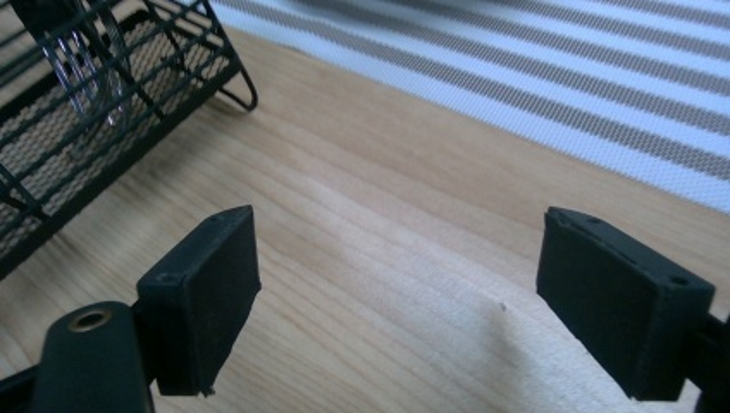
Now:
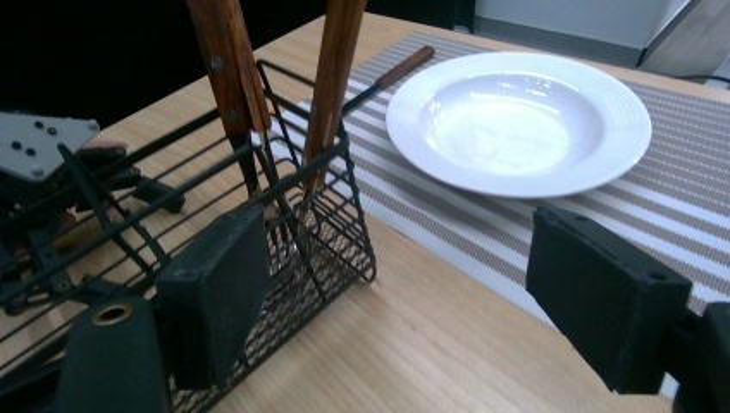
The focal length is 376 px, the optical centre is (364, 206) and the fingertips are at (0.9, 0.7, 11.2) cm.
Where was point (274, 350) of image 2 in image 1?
[96, 192]
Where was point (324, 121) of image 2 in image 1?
out of view
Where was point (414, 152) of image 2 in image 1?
out of view
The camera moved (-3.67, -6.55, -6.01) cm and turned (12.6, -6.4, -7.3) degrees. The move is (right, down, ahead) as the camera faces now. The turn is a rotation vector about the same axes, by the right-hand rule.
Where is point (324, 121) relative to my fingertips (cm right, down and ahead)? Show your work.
In image 1: out of view, so can't triangulate
Depth by eye ≈ 15.5 cm
Right of the camera = (x - centre x) × depth / focal length = (324 - 364) × 15.5 / 376 = -1.6 cm
Down from the camera = (y - centre y) × depth / focal length = (121 - 206) × 15.5 / 376 = -3.5 cm
From the fingertips = (right, down, depth) - fingertips = (-1.6, -3.5, 15.5) - (0.9, 0.7, 11.2) = (-2.5, -4.2, 4.3) cm
Between the fingers? no
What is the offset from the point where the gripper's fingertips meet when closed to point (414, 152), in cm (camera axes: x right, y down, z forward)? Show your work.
In image 1: out of view, so can't triangulate
Depth by eye ≈ 30.2 cm
Right of the camera = (x - centre x) × depth / focal length = (414 - 364) × 30.2 / 376 = 4.0 cm
Down from the camera = (y - centre y) × depth / focal length = (152 - 206) × 30.2 / 376 = -4.3 cm
From the fingertips = (right, down, depth) - fingertips = (4.0, -4.3, 30.2) - (0.9, 0.7, 11.2) = (3.1, -5.0, 19.0) cm
Between the fingers? no
